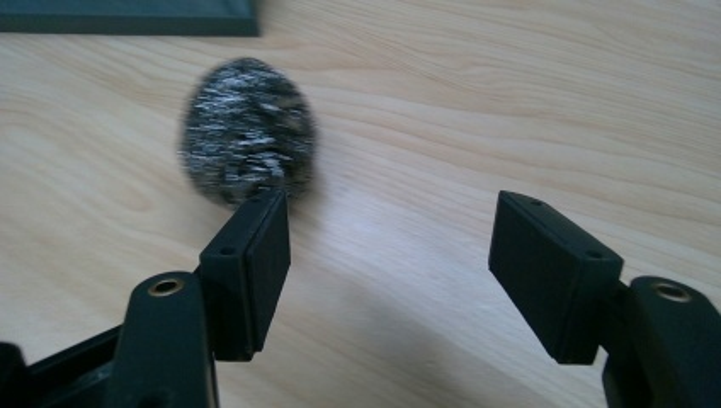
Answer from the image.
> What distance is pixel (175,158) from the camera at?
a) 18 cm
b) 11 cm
a)
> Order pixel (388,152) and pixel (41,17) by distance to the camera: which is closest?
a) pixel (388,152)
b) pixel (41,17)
a)
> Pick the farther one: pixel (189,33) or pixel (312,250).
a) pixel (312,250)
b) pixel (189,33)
b)
